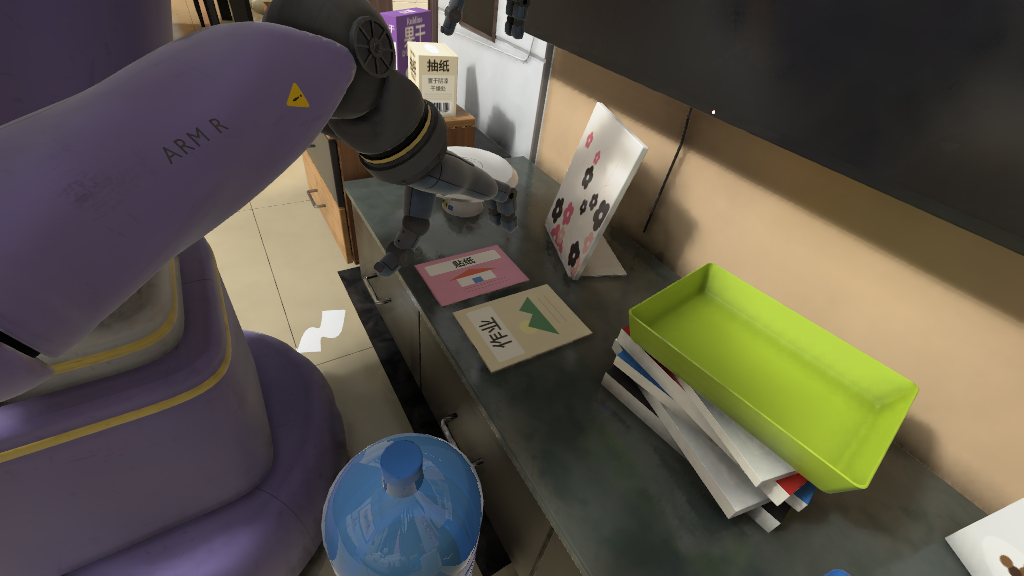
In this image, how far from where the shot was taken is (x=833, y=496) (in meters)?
0.592

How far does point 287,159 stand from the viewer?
8.40 inches

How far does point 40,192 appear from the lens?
141mm

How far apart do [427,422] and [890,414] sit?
81.5 cm

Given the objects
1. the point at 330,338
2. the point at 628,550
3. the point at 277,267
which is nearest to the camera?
the point at 628,550

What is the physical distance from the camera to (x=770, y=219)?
2.545 ft

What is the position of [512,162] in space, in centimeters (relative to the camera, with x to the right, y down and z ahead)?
(0.1, -37.1, 128.2)

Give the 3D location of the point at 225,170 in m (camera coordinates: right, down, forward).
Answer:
(-0.121, -0.050, 0.184)

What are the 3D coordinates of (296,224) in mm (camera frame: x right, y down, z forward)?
(-749, -221, 1509)

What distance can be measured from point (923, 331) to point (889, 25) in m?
0.428

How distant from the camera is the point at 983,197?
1.454 feet

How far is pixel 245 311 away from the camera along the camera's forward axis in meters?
1.179

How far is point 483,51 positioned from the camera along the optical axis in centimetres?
137.9

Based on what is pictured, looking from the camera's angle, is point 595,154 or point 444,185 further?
point 595,154

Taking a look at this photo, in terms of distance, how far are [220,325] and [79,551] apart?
0.330 meters

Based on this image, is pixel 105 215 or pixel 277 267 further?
pixel 277 267

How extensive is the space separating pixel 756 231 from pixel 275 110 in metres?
0.825

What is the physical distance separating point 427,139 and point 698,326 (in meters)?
0.515

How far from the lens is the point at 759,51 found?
1.919 feet

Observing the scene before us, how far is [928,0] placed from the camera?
1.443 ft

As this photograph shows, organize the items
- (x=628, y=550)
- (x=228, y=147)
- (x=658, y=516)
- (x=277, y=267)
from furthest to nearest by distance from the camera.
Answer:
(x=277, y=267) > (x=658, y=516) > (x=628, y=550) > (x=228, y=147)

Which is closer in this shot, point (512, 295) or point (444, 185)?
point (444, 185)

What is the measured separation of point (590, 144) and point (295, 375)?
0.727 metres
